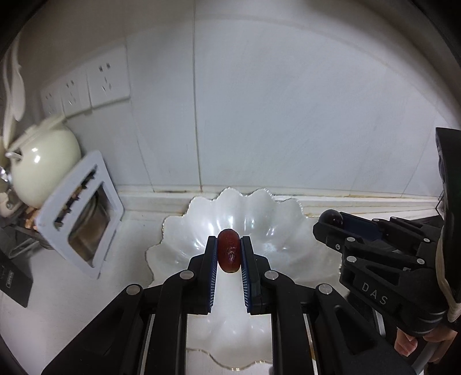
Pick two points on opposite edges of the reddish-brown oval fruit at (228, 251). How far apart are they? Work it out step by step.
True size ≈ 3.2 cm
Endpoints: (228, 228), (229, 273)
Size in the image = √((229 - 228)² + (273 - 228)²) = 45 px
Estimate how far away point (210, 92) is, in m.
0.229
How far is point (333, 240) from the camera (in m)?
0.128
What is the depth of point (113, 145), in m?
0.278
